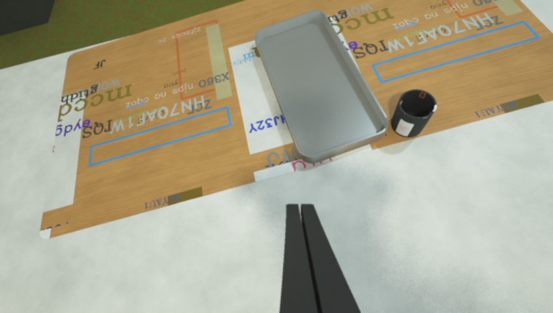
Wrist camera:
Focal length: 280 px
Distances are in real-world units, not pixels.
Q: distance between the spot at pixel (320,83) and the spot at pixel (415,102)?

11.4 centimetres

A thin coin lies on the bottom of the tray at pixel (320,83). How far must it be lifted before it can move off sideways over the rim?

1.6 centimetres

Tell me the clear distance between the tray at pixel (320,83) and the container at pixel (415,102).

0.7 centimetres

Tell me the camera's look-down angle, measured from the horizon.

64 degrees

